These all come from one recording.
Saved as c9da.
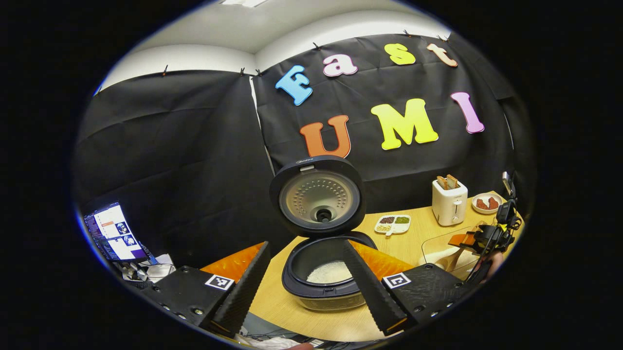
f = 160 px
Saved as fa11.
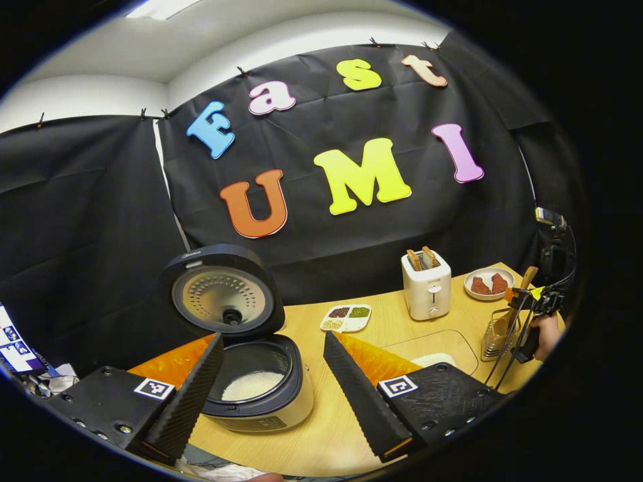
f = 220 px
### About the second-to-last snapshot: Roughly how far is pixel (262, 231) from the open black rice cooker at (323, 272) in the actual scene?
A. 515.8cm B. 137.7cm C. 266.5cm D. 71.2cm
D

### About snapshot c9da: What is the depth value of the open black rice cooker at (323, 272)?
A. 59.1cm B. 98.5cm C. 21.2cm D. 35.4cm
D

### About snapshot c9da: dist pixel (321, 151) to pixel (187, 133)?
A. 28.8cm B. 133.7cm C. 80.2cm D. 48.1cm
C

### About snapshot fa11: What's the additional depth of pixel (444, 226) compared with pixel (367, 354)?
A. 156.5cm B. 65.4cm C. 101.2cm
B

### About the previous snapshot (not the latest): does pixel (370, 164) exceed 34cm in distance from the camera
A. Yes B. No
A

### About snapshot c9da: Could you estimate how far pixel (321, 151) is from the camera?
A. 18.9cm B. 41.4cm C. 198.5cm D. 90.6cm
D

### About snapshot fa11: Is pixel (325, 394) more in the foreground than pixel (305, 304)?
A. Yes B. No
A

